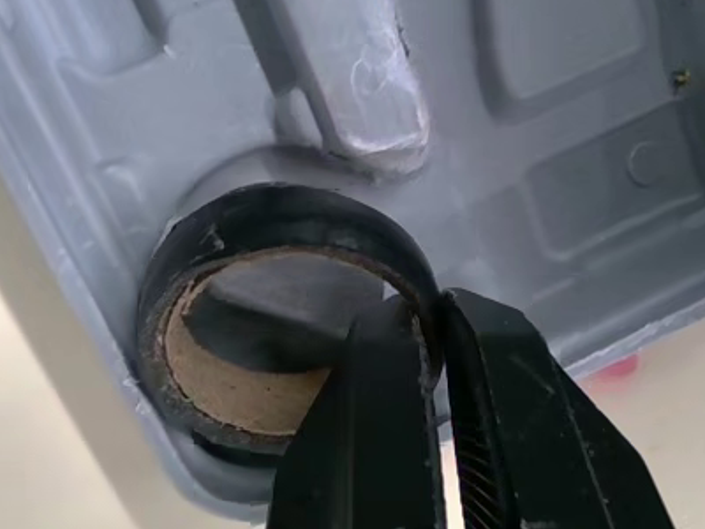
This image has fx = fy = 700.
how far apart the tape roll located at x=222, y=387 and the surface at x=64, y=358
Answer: 2.5 cm
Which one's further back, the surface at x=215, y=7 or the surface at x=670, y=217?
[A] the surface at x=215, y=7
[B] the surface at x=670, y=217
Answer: [B]
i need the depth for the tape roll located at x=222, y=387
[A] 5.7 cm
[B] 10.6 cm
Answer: [B]
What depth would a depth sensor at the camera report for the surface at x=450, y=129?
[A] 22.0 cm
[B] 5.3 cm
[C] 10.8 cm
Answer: [C]
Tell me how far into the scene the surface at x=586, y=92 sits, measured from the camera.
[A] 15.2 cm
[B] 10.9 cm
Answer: [B]
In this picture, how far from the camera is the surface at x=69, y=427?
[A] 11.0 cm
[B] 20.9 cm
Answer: [A]
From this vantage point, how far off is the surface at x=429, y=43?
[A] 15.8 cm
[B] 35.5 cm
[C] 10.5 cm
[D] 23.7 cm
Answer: [C]
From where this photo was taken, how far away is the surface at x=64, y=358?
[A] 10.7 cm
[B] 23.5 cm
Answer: [A]
